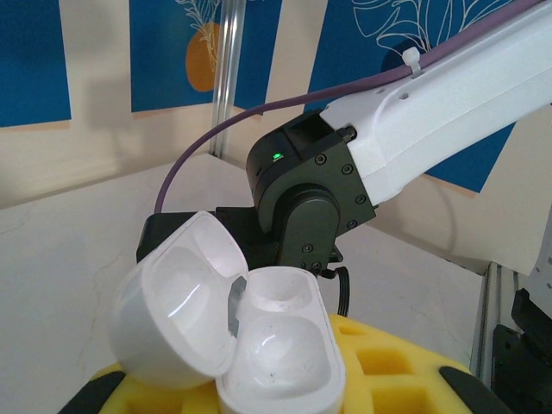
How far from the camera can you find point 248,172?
230mm

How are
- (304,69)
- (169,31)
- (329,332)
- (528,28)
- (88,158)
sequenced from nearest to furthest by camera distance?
(329,332) → (528,28) → (88,158) → (169,31) → (304,69)

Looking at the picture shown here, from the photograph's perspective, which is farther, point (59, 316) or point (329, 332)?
point (59, 316)

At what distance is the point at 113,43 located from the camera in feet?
2.032

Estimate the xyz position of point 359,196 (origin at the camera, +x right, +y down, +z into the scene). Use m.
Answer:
(0.048, -0.006, 0.199)

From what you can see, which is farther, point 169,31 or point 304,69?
point 304,69

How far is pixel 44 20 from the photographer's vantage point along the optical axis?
0.517 metres

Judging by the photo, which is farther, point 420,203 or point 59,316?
point 420,203

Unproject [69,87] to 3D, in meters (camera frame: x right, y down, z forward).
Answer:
(-0.361, -0.208, 0.586)

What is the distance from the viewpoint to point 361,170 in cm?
19.1

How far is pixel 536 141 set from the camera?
59.0cm

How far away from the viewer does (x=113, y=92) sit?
0.658 metres

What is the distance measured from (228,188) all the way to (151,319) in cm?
72.8

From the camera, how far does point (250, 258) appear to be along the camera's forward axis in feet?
0.692

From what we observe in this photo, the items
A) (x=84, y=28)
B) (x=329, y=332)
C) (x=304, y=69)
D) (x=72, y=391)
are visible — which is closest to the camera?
(x=329, y=332)

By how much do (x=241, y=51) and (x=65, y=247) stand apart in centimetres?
61.9

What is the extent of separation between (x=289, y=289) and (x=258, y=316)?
0.040 feet

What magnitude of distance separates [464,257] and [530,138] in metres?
0.266

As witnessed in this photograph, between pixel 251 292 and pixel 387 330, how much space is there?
1.484ft

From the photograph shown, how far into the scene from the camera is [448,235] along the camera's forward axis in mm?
723

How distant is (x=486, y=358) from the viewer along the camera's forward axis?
1.490 feet

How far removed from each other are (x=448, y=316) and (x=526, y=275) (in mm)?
274

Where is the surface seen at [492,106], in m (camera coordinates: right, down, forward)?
(0.125, -0.058, 0.194)
